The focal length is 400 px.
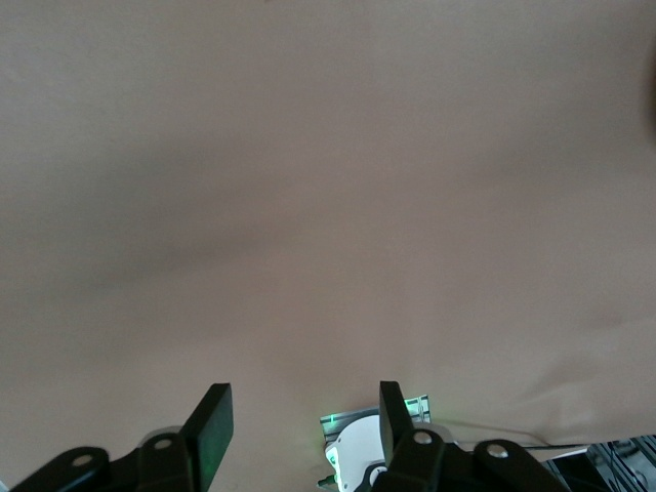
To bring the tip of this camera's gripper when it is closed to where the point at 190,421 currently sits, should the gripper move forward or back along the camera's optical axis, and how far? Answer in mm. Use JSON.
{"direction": "back", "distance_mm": 38}

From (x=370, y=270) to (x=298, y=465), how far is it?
17.27 inches

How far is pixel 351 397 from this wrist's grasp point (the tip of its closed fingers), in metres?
0.555

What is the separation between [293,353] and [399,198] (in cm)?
29.5

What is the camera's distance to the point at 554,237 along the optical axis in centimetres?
57.2

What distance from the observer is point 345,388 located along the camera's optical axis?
2.210 ft

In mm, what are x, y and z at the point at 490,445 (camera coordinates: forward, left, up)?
(104, -42, -52)

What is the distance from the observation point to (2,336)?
0.572 m

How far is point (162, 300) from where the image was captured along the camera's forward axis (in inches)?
22.36

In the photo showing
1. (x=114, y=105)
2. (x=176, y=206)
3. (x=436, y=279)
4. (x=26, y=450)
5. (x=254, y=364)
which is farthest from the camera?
(x=26, y=450)

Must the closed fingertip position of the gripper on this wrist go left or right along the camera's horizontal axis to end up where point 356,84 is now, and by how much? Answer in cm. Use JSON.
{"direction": "right", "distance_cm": 3.9}

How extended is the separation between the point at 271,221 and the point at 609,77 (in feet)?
1.492

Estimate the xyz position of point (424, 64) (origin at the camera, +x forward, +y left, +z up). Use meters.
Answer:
(0.456, -0.108, 0.215)

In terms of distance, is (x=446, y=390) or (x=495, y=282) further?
(x=446, y=390)

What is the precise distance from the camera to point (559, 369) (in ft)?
2.274

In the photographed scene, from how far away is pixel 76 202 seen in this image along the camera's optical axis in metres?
0.495

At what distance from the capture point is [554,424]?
2.490 ft

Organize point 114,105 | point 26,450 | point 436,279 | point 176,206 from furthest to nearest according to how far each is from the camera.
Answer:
1. point 26,450
2. point 436,279
3. point 176,206
4. point 114,105

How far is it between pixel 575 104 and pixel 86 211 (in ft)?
2.065

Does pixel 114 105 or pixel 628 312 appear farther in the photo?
pixel 628 312

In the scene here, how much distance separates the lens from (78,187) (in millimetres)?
486

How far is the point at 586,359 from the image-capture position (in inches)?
27.09

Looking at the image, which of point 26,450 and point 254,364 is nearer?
point 254,364

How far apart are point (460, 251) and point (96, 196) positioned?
490 millimetres

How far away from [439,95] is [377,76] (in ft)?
0.258

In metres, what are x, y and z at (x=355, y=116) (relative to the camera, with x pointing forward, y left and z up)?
(0.475, -0.029, 0.161)

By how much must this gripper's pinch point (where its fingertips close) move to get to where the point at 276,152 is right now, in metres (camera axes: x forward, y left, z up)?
(0.321, 0.057, 0.182)
